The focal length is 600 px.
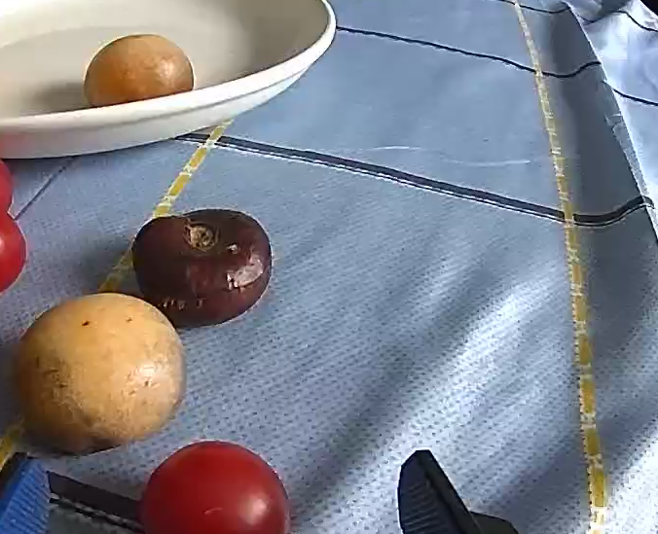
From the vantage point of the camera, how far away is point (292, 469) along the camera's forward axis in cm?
14.6

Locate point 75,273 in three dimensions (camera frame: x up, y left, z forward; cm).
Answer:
(-0.2, 8.3, 18.5)

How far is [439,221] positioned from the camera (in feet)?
0.760

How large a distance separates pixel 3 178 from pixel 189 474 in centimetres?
13.3

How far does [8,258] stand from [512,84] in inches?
11.72

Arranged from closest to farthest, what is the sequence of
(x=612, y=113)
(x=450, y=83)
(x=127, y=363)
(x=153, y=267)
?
1. (x=127, y=363)
2. (x=153, y=267)
3. (x=612, y=113)
4. (x=450, y=83)

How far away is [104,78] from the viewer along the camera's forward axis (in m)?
0.227

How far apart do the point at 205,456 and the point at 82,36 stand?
29.2 cm

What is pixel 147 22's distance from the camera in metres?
0.338

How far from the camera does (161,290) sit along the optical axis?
169 millimetres

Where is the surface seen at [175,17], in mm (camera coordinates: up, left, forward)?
(159, 91, 345)

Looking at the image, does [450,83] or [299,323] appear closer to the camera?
[299,323]

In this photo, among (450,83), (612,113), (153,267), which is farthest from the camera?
(450,83)

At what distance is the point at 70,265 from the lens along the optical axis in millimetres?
187

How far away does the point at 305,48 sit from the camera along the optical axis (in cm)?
26.6

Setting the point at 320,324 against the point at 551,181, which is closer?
the point at 320,324

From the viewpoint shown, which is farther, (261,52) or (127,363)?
(261,52)

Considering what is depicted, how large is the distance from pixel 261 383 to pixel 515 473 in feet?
0.249

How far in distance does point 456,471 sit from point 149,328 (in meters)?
0.089

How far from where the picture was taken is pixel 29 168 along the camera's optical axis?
222 mm

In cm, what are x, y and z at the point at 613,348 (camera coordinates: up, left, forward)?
(-2.6, -9.8, 18.7)

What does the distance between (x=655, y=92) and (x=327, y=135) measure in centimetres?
27.1

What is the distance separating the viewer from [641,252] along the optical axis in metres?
0.217
